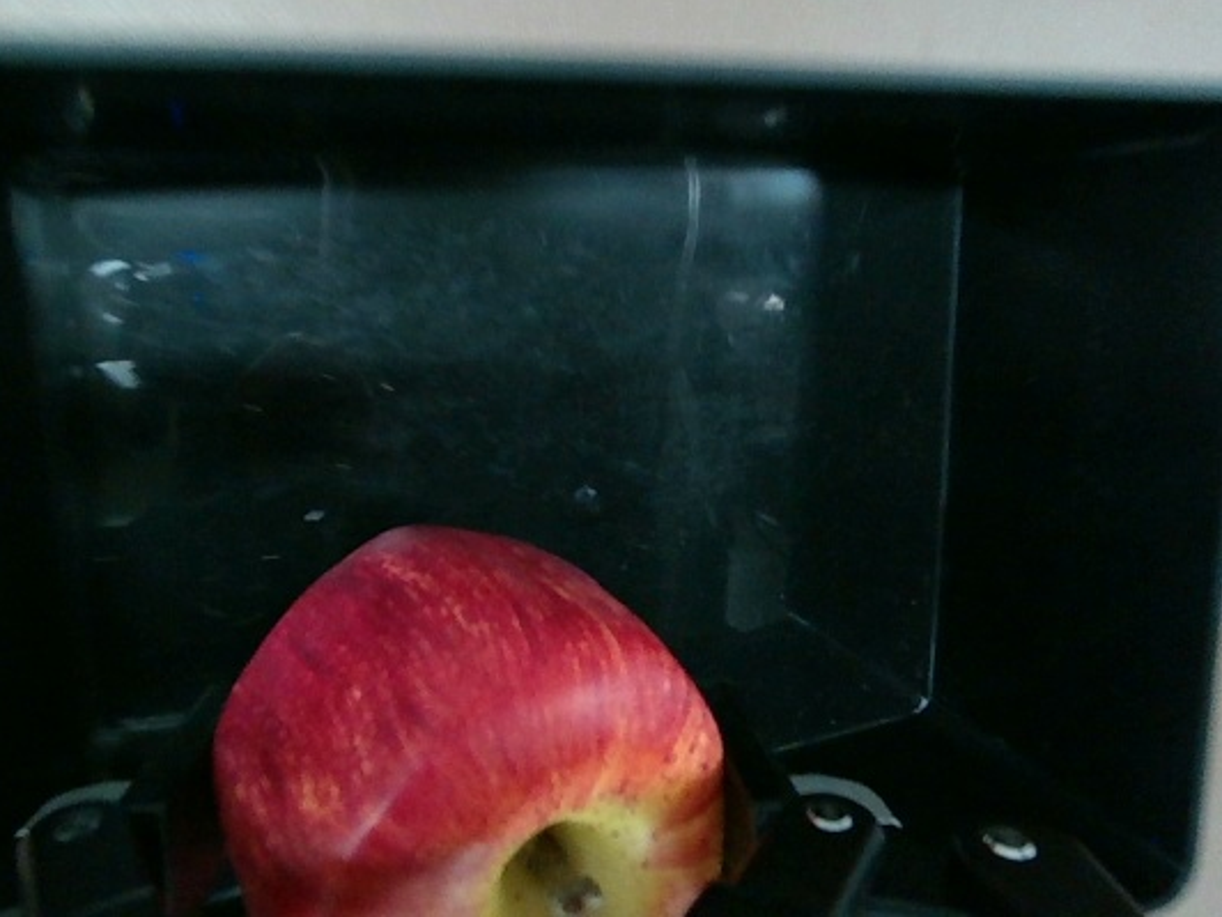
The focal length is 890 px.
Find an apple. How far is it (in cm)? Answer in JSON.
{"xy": [476, 729], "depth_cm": 12.2}
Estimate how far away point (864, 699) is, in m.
0.349
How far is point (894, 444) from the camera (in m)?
0.333
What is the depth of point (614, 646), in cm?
13.8
